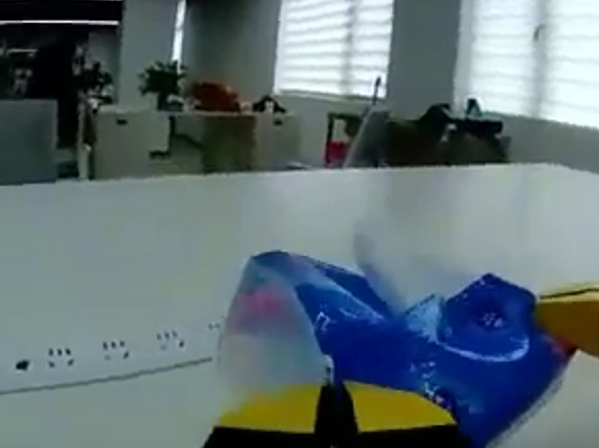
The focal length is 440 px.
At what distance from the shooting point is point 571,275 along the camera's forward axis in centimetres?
46.8

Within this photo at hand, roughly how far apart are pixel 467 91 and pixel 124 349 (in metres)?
2.778

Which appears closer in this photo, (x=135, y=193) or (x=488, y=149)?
(x=135, y=193)

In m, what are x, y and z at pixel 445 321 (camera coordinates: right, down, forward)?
(0.060, 0.042, 0.174)

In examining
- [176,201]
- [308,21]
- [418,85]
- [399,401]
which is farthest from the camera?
[308,21]

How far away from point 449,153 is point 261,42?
335.3 cm

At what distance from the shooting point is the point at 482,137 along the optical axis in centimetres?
215.1

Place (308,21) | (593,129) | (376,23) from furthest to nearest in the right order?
(308,21) → (376,23) → (593,129)

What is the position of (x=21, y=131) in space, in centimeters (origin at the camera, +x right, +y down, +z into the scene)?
(-84.9, -25.3, 111.0)

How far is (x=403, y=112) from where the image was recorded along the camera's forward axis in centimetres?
306.5

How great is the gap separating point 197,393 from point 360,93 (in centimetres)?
349.9

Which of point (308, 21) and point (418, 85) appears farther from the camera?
point (308, 21)

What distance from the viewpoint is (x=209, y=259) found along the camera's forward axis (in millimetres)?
481

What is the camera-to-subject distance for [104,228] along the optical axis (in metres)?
0.540

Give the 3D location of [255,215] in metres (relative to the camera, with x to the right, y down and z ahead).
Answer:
(-0.066, -0.012, 0.650)

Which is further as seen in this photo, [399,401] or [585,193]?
[585,193]

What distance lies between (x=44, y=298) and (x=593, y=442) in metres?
0.444

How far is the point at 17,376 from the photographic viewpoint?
24.4 cm

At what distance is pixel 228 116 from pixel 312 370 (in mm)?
3235

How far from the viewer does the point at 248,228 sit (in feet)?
1.943

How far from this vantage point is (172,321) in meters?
0.348

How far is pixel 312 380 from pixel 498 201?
817 mm

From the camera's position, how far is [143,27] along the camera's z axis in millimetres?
4947
